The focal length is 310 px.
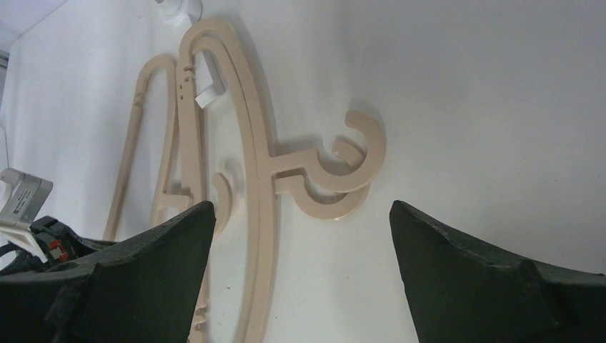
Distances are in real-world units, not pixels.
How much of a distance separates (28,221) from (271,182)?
210 millimetres

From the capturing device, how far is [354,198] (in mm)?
289

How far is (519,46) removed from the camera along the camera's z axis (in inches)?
10.18

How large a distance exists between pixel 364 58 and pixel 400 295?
23.1 cm

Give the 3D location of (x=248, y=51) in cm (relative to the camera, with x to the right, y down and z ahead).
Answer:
(-7.3, -15.3, 39.1)

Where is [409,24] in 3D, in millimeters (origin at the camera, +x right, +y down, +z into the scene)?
(104, -147, 305)

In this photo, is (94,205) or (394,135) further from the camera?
(94,205)

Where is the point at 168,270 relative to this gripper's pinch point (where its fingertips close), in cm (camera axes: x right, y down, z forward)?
(-4.2, 1.5, -5.2)

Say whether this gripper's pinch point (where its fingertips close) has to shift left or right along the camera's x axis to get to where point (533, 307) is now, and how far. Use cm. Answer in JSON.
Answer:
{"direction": "right", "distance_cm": 4.4}

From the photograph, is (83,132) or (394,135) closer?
(394,135)

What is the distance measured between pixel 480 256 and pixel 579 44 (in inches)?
10.41

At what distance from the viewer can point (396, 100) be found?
294 millimetres

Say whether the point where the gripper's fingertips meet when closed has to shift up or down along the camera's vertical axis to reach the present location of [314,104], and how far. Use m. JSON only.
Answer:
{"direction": "up", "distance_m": 0.089}

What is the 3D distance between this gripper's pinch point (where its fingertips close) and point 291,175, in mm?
174

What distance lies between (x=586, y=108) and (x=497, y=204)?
9.6 cm

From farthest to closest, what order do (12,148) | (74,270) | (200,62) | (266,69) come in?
(12,148), (200,62), (266,69), (74,270)

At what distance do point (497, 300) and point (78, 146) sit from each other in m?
0.620

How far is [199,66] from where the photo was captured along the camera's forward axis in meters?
0.398

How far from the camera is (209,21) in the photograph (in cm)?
39.9

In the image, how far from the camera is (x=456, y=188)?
256mm

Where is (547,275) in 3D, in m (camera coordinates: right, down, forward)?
(0.048, 0.021, 0.061)

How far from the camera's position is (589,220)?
0.705 ft

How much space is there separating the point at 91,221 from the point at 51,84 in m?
0.340

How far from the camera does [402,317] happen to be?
253 millimetres

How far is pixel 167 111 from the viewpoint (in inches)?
16.55

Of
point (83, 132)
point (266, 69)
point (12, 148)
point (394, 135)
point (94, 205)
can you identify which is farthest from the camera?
point (12, 148)

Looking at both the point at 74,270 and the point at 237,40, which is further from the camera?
the point at 237,40
